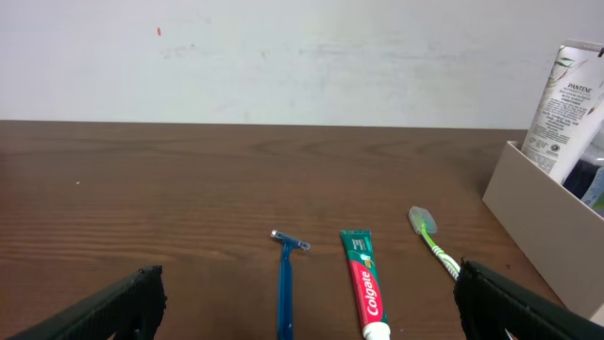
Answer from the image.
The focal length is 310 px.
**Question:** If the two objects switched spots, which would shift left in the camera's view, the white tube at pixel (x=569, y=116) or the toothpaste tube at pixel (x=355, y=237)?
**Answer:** The white tube

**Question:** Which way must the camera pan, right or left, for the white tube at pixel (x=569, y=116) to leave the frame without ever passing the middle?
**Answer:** Left

